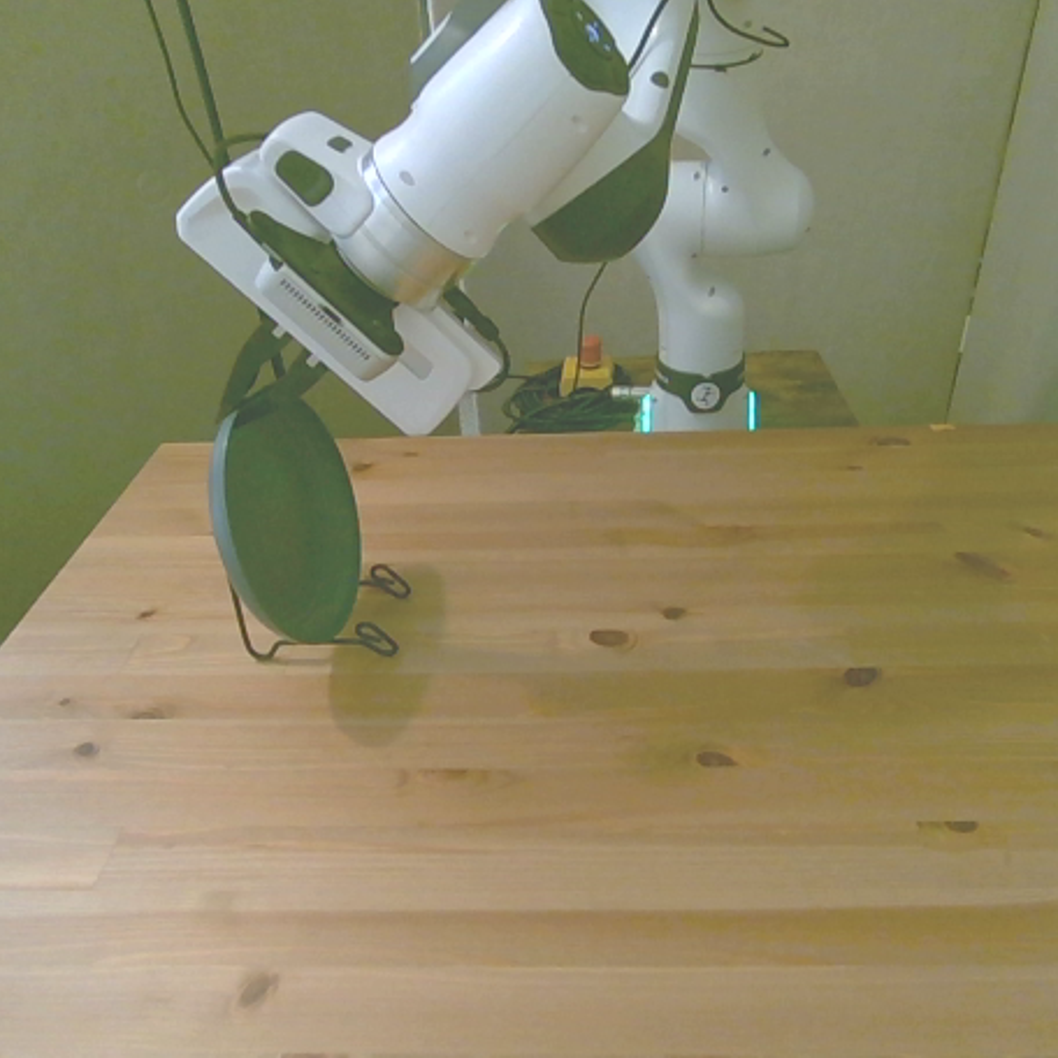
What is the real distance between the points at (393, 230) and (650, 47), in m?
0.28
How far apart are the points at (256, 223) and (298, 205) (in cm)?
3.6
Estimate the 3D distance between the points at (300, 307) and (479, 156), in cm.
15.8
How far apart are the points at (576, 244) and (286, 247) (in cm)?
18.1
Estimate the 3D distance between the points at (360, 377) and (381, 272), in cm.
8.8
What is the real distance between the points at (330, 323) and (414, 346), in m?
0.05
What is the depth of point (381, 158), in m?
0.50
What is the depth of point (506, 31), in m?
0.45
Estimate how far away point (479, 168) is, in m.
0.48
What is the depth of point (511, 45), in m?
0.45
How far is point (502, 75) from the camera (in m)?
0.46
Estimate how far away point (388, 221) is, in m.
0.50
